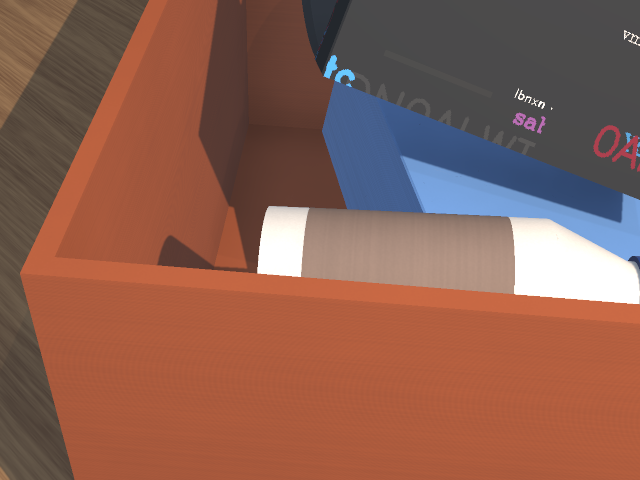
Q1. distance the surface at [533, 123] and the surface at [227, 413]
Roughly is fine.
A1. I'd say 17 centimeters.

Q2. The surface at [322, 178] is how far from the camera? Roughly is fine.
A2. About 65 centimeters from the camera.

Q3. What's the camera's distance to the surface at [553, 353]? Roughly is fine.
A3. The surface at [553, 353] sits about 27 centimeters away.

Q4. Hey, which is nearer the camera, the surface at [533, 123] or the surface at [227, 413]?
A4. Closer: the surface at [227, 413]

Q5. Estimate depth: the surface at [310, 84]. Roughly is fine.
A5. Depth: 67 centimeters.

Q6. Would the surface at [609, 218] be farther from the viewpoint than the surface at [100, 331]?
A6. Yep

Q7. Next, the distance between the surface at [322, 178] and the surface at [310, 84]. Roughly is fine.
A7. About 7 centimeters apart.

